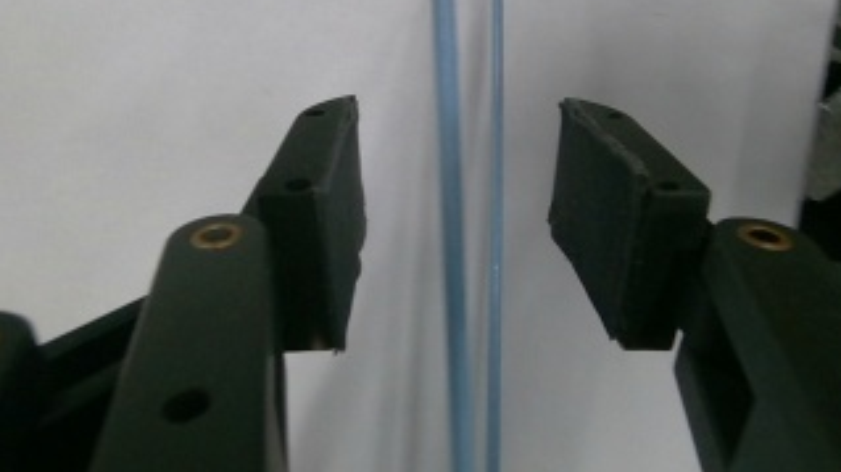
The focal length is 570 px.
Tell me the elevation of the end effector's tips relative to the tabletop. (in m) 0.102 m
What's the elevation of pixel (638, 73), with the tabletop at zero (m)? 0.000 m
